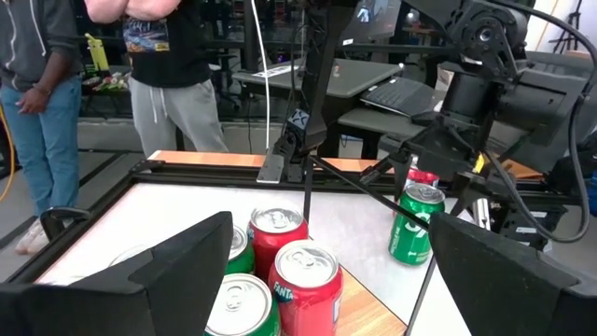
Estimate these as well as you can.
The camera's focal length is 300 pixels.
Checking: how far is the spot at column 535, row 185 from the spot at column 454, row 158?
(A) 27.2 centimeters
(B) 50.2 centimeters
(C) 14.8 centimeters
(B) 50.2 centimeters
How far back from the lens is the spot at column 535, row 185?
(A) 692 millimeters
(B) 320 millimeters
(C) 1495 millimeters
(A) 692 millimeters
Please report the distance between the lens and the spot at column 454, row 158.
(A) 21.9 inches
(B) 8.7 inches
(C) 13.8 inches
(C) 13.8 inches
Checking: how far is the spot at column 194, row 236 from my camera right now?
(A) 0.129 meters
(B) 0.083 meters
(B) 0.083 meters
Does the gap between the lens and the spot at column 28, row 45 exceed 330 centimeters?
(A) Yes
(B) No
(B) No
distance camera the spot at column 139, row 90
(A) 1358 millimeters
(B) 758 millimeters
(A) 1358 millimeters
